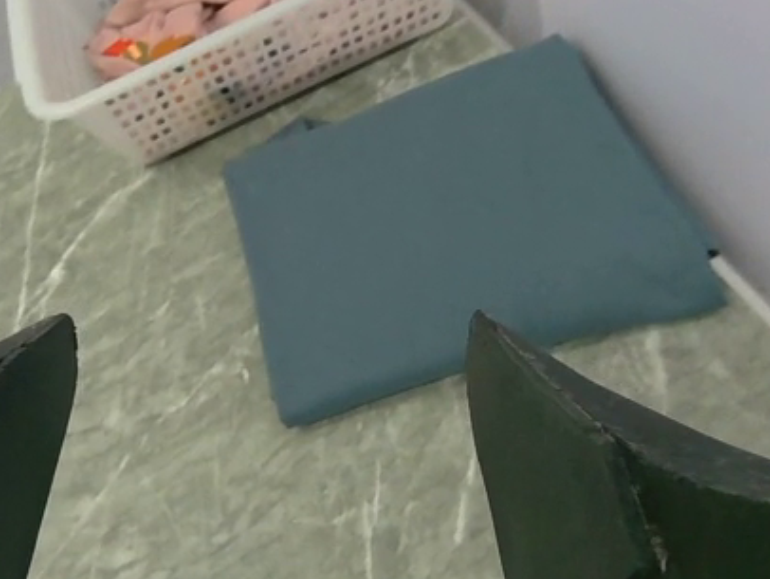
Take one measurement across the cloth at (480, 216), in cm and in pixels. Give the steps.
Actual size: about 24.3 cm
Edge pixels: (253, 280), (653, 168)
Size in pixels = sqrt((653 - 253)^2 + (280 - 168)^2) = 415 px
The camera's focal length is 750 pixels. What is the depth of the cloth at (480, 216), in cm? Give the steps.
Distance = focal length * actual size / size in pixels = 750 * 24.3 / 415 = 43.9 cm
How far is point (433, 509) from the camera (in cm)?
37.2
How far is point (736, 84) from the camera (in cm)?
37.3
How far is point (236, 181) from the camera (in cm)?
51.8
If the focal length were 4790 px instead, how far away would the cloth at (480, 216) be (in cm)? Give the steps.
Distance = focal length * actual size / size in pixels = 4790 * 24.3 / 415 = 280.5 cm
